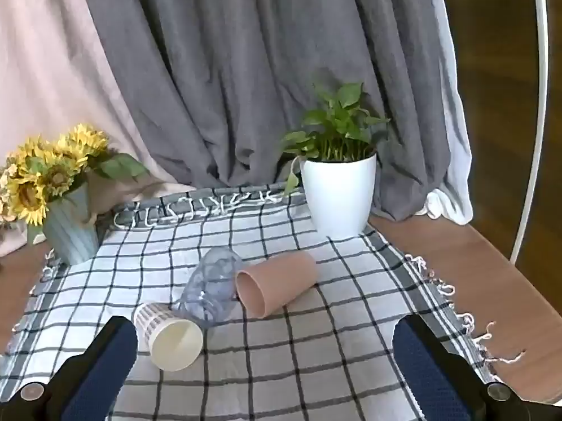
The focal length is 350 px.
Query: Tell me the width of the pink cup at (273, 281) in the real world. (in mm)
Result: Approximately 70 mm
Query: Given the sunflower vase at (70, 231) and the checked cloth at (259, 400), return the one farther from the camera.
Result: The sunflower vase
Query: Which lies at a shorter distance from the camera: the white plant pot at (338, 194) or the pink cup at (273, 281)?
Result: The pink cup
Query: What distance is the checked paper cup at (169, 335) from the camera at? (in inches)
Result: Approximately 15.8 in
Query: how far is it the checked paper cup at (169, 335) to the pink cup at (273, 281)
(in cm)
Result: Approximately 15.7 cm
